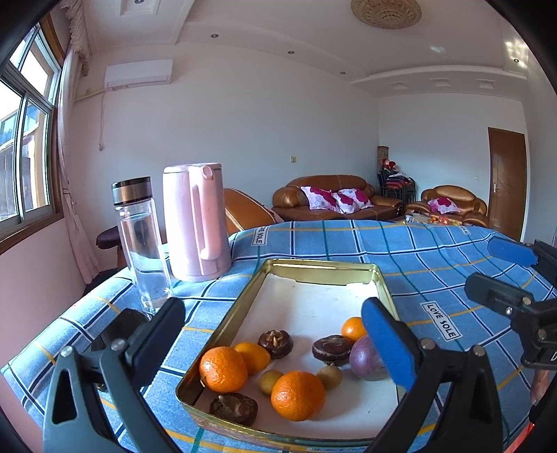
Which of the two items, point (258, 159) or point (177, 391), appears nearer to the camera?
point (177, 391)

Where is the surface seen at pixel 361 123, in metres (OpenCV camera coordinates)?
(1.794, -2.321, 3.575)

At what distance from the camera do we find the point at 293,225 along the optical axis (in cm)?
52.9

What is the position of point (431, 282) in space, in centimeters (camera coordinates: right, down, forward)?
(31.9, 8.8, 33.4)

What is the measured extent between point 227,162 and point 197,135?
516 mm

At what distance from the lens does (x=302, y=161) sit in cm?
304.1

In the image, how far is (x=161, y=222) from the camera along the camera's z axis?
2.192 meters

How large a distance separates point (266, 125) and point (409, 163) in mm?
3088

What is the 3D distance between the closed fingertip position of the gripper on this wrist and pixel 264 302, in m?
0.198

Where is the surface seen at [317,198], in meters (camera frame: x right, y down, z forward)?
(0.554, -0.489, 2.551)

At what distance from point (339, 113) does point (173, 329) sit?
409.3 centimetres

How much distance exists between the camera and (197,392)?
0.156 m

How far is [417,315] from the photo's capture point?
25.4 cm

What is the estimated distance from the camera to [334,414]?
138 mm

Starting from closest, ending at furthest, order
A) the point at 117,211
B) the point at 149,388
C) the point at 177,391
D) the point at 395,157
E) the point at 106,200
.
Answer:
the point at 177,391
the point at 149,388
the point at 117,211
the point at 106,200
the point at 395,157

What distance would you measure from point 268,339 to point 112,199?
2405mm

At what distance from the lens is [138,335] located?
0.068 meters

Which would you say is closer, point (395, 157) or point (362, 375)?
point (362, 375)

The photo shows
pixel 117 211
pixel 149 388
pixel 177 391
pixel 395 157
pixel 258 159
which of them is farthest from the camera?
pixel 395 157

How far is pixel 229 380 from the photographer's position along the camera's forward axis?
0.146 m

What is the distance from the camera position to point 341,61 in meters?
2.439

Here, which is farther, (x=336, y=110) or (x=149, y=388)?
(x=336, y=110)

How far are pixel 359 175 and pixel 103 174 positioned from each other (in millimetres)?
4165

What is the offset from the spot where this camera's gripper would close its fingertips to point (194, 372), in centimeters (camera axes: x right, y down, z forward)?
(-7.1, 8.8, 2.7)

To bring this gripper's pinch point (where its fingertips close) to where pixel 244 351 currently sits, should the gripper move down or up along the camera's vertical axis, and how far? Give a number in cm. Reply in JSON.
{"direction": "down", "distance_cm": 7.7}

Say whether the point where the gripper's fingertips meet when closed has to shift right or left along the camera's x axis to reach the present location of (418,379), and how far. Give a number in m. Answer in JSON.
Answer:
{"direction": "right", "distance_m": 0.048}

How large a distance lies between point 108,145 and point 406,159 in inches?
197.55
